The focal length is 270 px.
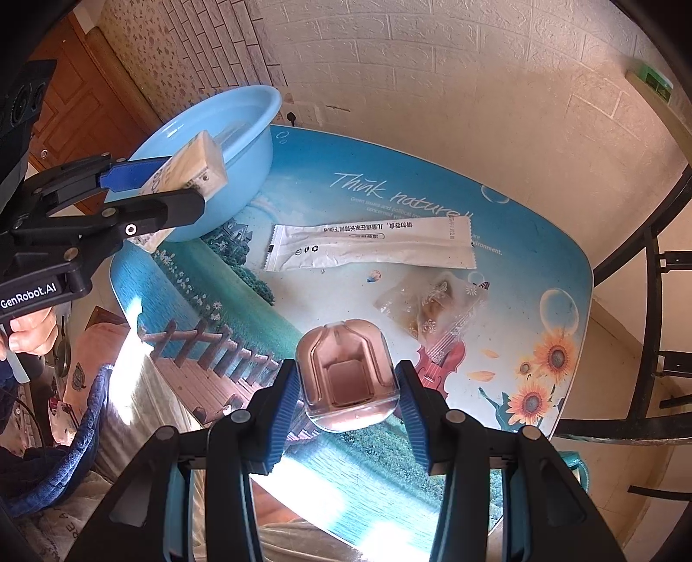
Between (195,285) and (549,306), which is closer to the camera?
(549,306)

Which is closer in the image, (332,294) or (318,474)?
(318,474)

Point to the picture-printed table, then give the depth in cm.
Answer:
[498, 208], 23.2 cm

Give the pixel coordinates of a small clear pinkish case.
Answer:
(348, 378)

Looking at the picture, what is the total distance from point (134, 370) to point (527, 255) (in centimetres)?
51.2

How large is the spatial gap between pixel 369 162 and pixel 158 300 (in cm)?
29.1

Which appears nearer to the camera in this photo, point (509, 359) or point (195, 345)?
point (509, 359)

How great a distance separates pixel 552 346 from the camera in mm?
173

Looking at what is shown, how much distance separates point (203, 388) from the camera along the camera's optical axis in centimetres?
20.1

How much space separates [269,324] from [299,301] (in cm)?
3.2

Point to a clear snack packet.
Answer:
(433, 303)

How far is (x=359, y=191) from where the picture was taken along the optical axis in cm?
26.1

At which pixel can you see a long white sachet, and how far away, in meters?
(372, 247), 0.214 meters

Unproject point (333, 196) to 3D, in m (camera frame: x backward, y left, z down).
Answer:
(-0.264, 0.013, -0.106)

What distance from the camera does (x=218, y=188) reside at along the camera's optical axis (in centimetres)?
11.2

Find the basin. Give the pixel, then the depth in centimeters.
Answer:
[242, 143], 18.2 centimeters

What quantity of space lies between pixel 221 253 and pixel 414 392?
243 millimetres

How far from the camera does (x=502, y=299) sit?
197mm

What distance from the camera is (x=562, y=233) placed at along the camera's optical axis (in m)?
0.210

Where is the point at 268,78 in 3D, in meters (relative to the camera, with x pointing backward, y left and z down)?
(-0.647, 0.265, -0.751)

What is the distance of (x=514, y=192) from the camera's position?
546mm

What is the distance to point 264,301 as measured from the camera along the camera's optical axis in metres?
0.226
